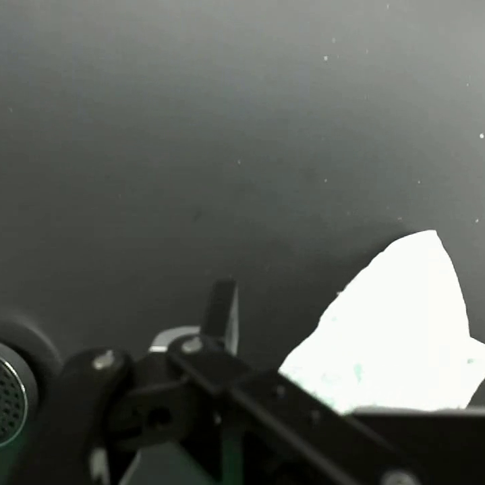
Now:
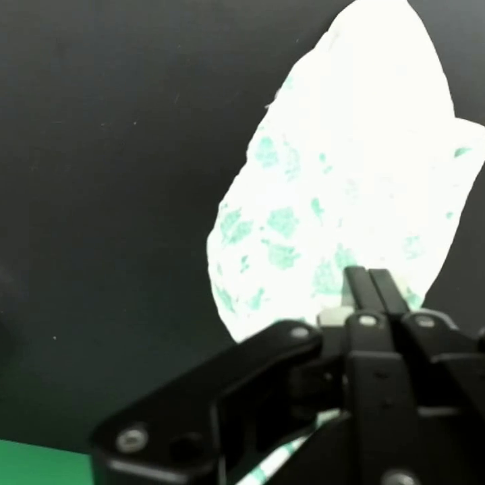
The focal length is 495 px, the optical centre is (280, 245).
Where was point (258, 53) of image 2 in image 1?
[334, 248]
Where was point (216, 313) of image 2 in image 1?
hidden
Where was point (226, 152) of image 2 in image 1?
[290, 310]
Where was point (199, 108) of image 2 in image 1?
[280, 274]
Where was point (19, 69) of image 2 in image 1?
[162, 215]
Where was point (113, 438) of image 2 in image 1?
on the gripper
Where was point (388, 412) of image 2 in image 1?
on the gripper
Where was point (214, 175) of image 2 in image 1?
[276, 324]
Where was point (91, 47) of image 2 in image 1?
[218, 215]
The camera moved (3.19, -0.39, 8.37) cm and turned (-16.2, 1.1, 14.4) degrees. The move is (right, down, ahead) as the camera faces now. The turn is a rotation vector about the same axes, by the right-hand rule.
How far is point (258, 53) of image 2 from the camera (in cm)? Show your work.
Match in image 1: (334, 248)
Lens distortion: small
With the camera's turn undone = (334, 248) rotated by (16.2, -1.1, -14.4) degrees = (307, 93)
Disparity in x = 307 − 258 = 49 px
Pixels from centre = 307 − 280 = 27 px
Depth = (focal length × move right − pixels from centre × move ahead) / disparity = (495 × 3.19 − 27 × 8.37) / 49 = (1579.05 − 225.99) / 49 = 1353.06 / 49 = 27.6 cm
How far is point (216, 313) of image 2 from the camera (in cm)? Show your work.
Match in image 1: hidden, so can't triangulate
Depth by eye ≈ 35.7 cm
